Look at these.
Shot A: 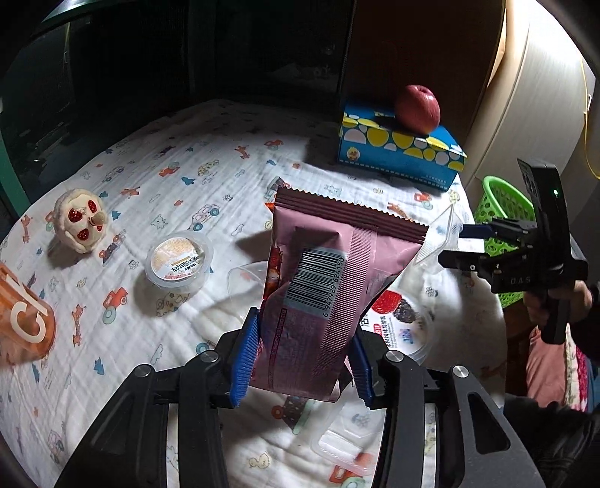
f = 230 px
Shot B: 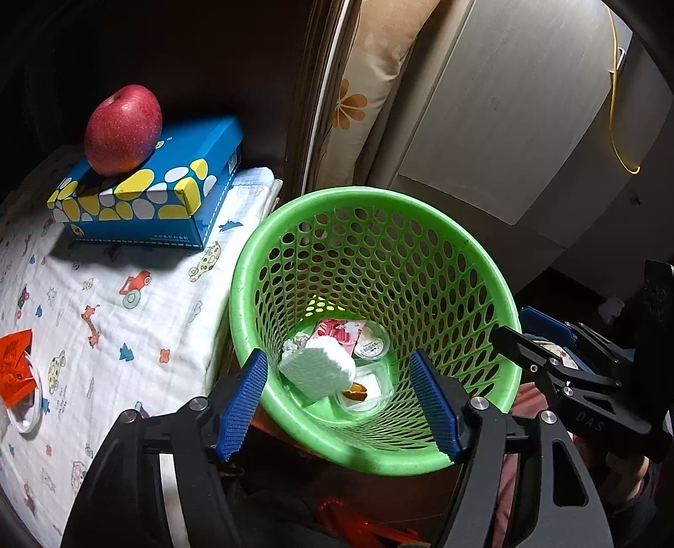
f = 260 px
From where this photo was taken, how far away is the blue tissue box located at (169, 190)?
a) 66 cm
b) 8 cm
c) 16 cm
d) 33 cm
c)
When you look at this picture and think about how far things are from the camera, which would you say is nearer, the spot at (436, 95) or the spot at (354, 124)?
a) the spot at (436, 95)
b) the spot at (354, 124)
a)
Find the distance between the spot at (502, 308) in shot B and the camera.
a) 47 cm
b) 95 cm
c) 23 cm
c)
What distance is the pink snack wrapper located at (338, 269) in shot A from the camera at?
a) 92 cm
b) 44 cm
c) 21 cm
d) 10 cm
d)
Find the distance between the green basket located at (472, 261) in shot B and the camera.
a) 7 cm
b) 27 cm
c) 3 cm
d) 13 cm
b)
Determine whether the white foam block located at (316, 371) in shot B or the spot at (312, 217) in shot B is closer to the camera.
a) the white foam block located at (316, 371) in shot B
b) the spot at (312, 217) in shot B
b)
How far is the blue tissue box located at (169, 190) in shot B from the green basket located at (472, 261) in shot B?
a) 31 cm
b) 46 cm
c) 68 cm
a)
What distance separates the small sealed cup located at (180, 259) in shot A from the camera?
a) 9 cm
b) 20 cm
b)
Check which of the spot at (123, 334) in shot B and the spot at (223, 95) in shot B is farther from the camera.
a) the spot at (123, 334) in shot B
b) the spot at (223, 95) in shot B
b)
